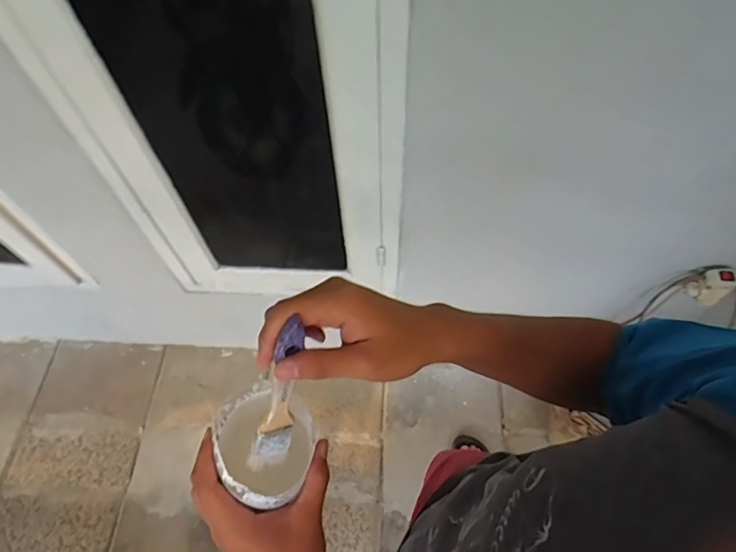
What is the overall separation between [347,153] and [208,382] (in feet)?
3.593

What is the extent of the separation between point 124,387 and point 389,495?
1025 millimetres

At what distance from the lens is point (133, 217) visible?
3.761 ft

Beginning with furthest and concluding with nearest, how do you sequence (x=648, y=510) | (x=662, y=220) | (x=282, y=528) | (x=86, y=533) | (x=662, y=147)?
(x=86, y=533) > (x=662, y=220) > (x=662, y=147) > (x=282, y=528) > (x=648, y=510)

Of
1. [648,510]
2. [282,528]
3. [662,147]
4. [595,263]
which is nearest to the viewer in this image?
[648,510]

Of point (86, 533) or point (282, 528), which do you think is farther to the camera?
point (86, 533)

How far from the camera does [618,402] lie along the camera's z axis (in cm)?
41.8

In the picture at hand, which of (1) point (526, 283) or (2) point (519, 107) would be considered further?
(1) point (526, 283)

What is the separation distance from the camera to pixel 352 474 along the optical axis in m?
1.589

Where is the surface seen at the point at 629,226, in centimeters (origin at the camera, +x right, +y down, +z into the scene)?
(59.0, -11.2, 110.7)

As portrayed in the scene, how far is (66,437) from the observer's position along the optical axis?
170.2 centimetres

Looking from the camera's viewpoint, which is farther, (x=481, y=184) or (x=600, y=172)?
(x=481, y=184)

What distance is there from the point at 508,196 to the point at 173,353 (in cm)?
134.0

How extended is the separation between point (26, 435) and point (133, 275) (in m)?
0.807

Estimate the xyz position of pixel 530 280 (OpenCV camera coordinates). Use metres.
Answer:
(0.456, 0.012, 1.378)

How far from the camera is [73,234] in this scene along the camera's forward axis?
123.7 cm

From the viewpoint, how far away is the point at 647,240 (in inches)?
44.62

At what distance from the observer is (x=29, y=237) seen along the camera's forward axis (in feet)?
4.067

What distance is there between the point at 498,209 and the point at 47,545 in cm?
171.8

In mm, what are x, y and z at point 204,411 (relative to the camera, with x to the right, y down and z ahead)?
(-563, 467, 1687)

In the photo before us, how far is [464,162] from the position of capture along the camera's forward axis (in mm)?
1108

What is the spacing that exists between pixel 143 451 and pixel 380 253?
3.621 feet

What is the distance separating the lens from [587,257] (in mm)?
1242
